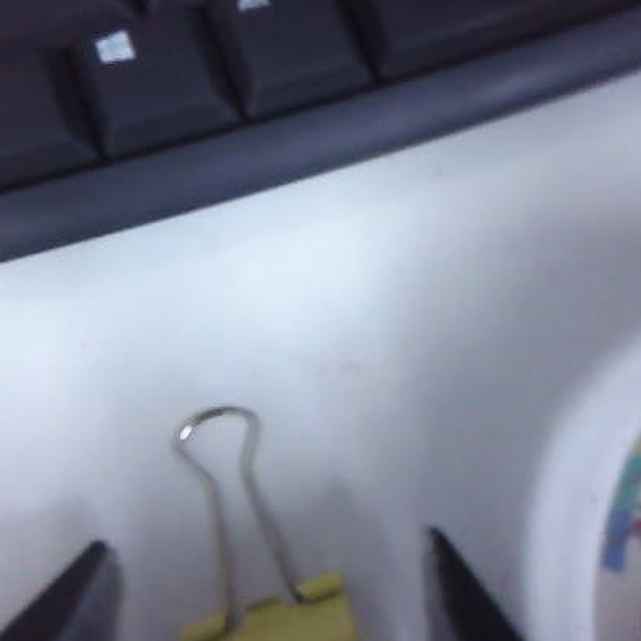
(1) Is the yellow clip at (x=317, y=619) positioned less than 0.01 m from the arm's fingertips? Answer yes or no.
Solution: No.
